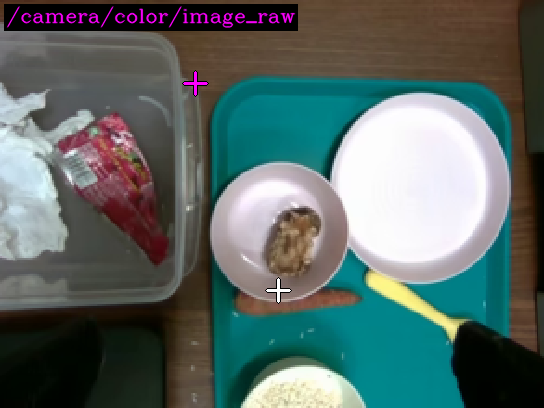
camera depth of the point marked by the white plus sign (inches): 12.8
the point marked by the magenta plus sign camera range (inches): 14.0
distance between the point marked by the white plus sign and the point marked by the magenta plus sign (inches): 8.3
